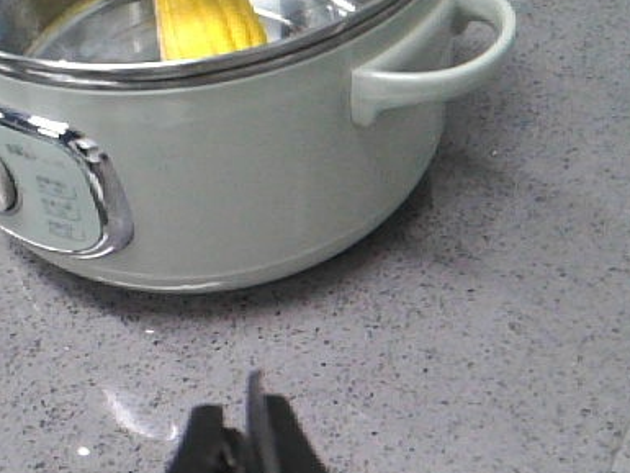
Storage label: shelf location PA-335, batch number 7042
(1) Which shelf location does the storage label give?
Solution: The label gives shelf location PA-335.
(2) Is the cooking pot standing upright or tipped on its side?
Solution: Standing upright
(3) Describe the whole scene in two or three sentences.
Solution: A pale grey-green electric cooking pot with a side handle and a chrome-trimmed control panel sits on a speckled grey countertop. Something yellow that looks like corn can be seen at its top. The dark tips of a gripper show at the bottom of the photo.
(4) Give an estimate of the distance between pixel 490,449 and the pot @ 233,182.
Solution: Around 14.6 cm.
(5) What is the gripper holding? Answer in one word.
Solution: Nothing
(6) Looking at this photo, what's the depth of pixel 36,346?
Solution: It's roughly 35.9 cm from the lens.
